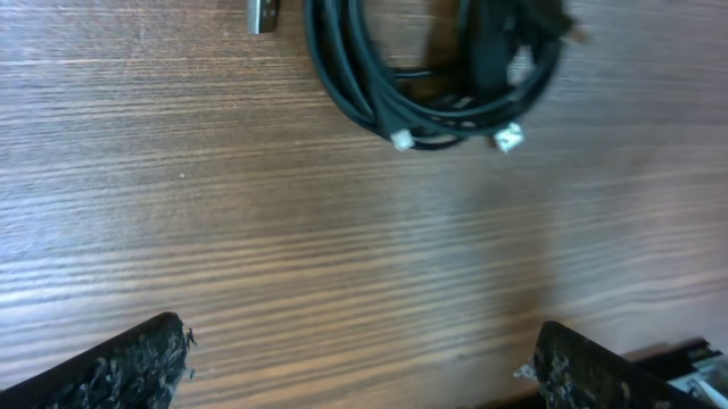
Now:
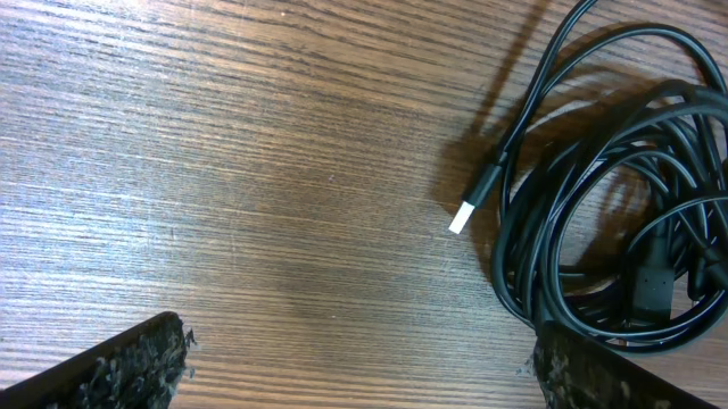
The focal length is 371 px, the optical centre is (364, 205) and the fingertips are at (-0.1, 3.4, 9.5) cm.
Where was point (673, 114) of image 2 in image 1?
out of view
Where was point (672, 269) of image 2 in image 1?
[502, 33]
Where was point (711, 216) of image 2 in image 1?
out of view
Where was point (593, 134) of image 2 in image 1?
out of view
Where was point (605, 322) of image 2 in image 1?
[450, 103]
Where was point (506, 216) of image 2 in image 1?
[311, 10]
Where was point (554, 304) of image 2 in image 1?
[391, 99]
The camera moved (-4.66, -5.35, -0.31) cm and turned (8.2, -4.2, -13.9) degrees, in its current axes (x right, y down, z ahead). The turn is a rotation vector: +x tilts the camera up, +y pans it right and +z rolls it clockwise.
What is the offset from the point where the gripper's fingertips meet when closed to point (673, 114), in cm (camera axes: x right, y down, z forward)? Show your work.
In image 1: out of view, so can't triangulate
Depth by eye ~ 11.6 cm
Right of the camera = (x - centre x) * depth / focal length = (673 - 364) * 11.6 / 371 = 9.7 cm
Down from the camera = (y - centre y) * depth / focal length = (114 - 205) * 11.6 / 371 = -2.8 cm
Offset = (right, down, depth) - fingertips = (9.7, -2.8, 11.6) - (-0.1, 3.4, 9.5) = (9.8, -6.2, 2.1) cm
Would closing now pinch that exact spot? no
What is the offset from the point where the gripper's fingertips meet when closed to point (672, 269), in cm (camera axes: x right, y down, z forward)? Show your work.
In image 1: (502, 33)
Lens distortion: small
Corrected for the turn = (502, 33) rotated by (-8.2, 4.2, 13.9) degrees = (557, 129)
Parallax in y = 129 - 269 = -140 px
Pixels from centre = 129 - 205 = -76 px
Depth = (focal length * move down - pixels from centre * move ahead) / parallax = (371 * (-5.35) - (-76) * (-0.31)) / (-140) = (-1984.85 - 23.56) / (-140) = -2008.41 / (-140) = 14.3 cm
Right of the camera ~ 12.1 cm
Down from the camera ~ 2.5 cm
Offset = (right, down, depth) - fingertips = (12.1, 2.5, 14.3) - (-0.1, 3.4, 9.5) = (12.2, -0.9, 4.8) cm
Would closing now pinch that exact spot? no
